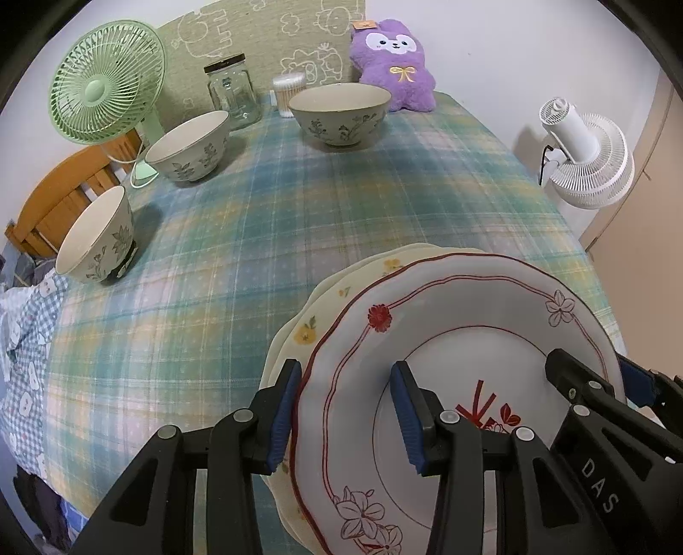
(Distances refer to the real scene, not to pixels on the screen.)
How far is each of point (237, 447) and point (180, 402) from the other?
14.0 cm

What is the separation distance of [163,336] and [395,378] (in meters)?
0.193

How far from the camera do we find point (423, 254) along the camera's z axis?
14.1 centimetres

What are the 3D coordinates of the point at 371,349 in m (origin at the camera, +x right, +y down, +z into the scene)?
(0.012, 0.023, 0.117)

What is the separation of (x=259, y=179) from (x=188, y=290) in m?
0.152

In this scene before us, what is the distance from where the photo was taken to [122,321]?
0.638ft

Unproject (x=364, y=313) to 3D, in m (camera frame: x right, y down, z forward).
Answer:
(0.009, 0.007, 0.118)

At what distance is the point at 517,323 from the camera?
0.404 feet

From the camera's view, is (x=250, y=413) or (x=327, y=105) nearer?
(x=250, y=413)

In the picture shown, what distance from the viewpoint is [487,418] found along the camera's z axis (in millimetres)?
108

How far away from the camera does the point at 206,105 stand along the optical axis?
402 mm

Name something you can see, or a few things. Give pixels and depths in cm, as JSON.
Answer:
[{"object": "red-trimmed white plate", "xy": [478, 354], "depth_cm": 12.4}, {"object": "plaid-clothed table", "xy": [325, 205], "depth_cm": 24.1}]

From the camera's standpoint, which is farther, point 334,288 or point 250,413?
point 334,288

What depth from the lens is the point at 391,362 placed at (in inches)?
4.82

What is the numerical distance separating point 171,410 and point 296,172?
270 millimetres

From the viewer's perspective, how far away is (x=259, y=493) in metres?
0.128

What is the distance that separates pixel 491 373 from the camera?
11.9cm

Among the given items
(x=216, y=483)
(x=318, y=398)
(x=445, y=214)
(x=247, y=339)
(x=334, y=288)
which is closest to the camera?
(x=216, y=483)
